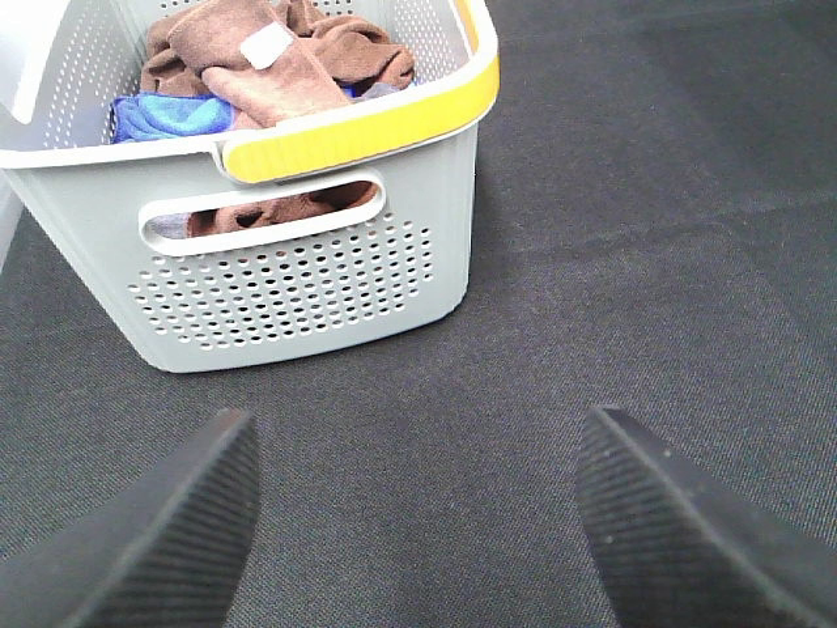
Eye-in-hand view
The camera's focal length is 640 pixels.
**My fingers vs the blue cloth seen at 171,110: how far apart, left to right, in cm? Round it. Just the number. Count right as positive.**
-18

**My fingers vs the rust-brown towel seen at 281,59: how far apart, left to right, in cm? Round it. Just the number. Count right as positive.**
-9

**My fingers vs the grey perforated basket seen at 301,281: how far apart, left to right, in cm? Round it. Just the number. Use signs: + is right.**
-6

**how far do I still have to push forward to be even with the rust-brown towel seen at 281,59
[cm] Round it. Just the number.**
39

**wrist view, how much up or down to line the jaws with the rust-brown towel seen at 281,59, in cm? Round it. Just the number. Count up as positive.**
6

